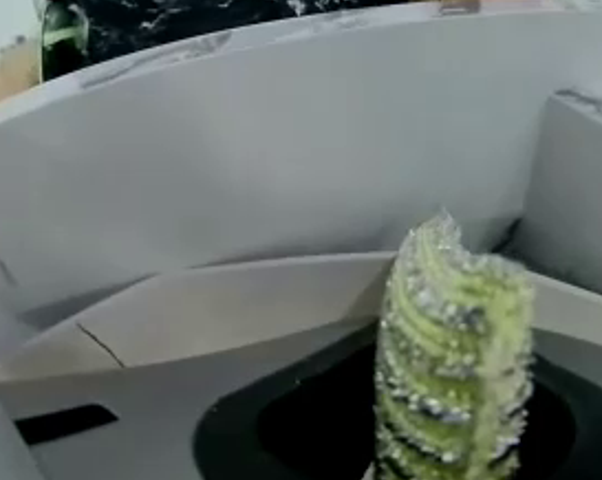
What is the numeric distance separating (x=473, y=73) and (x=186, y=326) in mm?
160

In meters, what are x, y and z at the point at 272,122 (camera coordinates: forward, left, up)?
(0.105, 0.010, 0.036)

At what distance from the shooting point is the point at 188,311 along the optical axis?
0.145 metres

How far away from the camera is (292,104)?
0.333ft

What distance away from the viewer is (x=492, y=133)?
0.122 m

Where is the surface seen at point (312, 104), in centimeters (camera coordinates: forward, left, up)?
(10.2, -0.2, 4.2)

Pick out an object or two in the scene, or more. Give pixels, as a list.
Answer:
- scrubber (459, 335)

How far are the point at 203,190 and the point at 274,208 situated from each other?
1.00 inches

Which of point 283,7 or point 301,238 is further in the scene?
point 283,7

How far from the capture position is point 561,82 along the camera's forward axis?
10.9 centimetres

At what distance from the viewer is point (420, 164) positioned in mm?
126

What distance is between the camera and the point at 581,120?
102 mm

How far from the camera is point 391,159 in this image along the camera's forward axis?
0.399 feet

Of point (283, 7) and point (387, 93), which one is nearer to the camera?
point (387, 93)

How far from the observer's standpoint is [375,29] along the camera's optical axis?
0.088 m

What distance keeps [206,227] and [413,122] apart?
8.5cm

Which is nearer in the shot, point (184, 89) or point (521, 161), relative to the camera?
point (184, 89)

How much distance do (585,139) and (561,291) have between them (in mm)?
69
